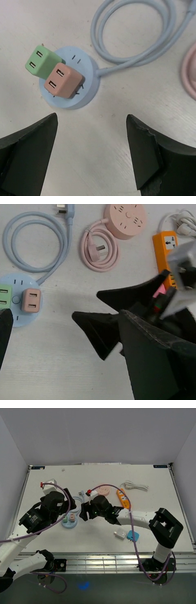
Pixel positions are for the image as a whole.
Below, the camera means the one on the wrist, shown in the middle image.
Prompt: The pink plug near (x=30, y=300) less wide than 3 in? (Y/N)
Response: Y

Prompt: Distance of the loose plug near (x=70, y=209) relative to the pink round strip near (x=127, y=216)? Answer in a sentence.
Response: The estimated distance from the loose plug near (x=70, y=209) to the pink round strip near (x=127, y=216) is 5.6 in.

